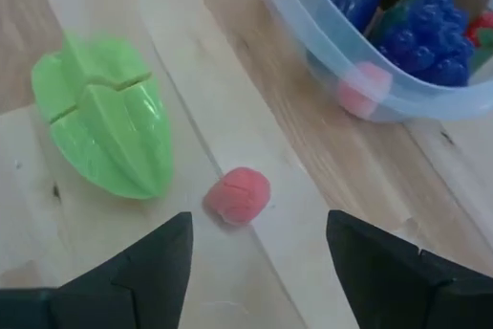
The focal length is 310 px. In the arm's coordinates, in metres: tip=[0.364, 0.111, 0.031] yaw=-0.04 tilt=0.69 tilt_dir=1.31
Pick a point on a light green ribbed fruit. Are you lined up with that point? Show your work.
Light green ribbed fruit: at (106, 116)
Going straight down, the gripper lands at: (234, 235)
Gap right in the image ≈ -0.060 m
Gap up in the image ≈ 0.043 m
Image right, in the arm's axes = (cos(yaw), sin(yaw)) = (cos(-0.04), sin(-0.04)) = (0.999, -0.040)
Image up, in the arm's axes = (-sin(yaw), cos(yaw)) = (0.040, 0.999)
Move = gap right * image right + gap up * image up = -0.060 * (0.999, -0.040) + 0.043 * (0.040, 0.999) = (-0.058, 0.045) m
New position = tip + move = (0.364, 0.111) + (-0.058, 0.045) = (0.306, 0.156) m
Length of the move = sqrt((-0.058)^2 + 0.045^2) = 0.073 m
Lined up (within 0.02 m)? 0.073 >= 0.02, so no
